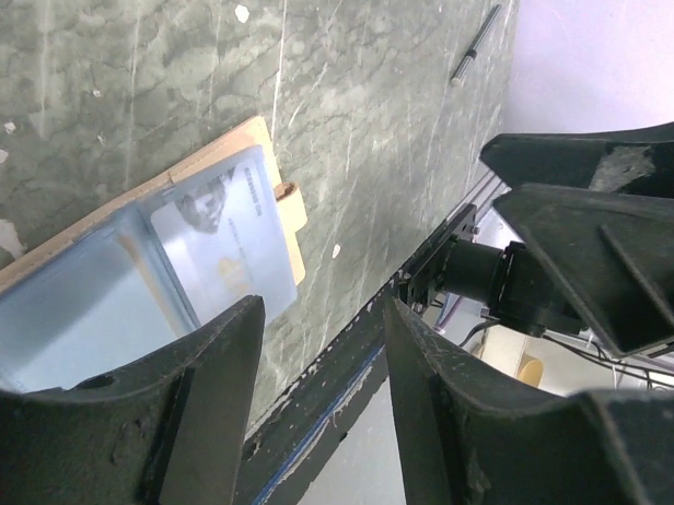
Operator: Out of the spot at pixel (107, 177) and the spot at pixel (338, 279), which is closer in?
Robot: The spot at pixel (107, 177)
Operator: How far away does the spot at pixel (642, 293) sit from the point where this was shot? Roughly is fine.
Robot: Approximately 159 millimeters
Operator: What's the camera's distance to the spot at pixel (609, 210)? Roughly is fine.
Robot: Approximately 143 millimeters
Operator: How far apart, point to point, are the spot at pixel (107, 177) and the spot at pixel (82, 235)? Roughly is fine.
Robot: Approximately 23 millimeters
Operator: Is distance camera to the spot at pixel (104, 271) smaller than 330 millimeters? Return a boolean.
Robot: True
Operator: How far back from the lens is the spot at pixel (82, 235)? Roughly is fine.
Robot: Approximately 145 millimeters
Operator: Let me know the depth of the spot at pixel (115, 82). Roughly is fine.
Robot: Approximately 148 millimeters
